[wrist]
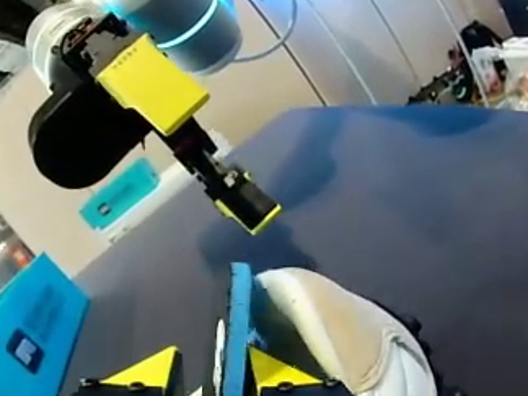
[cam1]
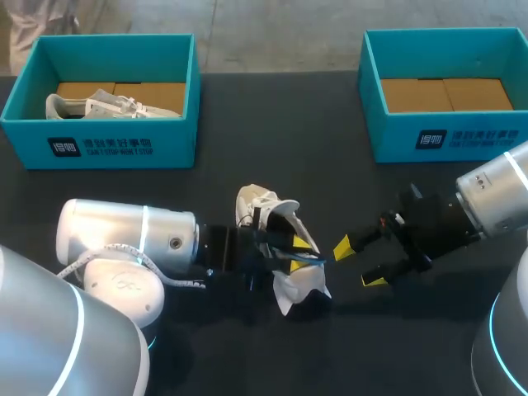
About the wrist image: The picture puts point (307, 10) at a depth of 1906 millimeters.
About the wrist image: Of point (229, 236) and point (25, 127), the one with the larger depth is point (25, 127).
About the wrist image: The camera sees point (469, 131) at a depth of 320 millimeters.
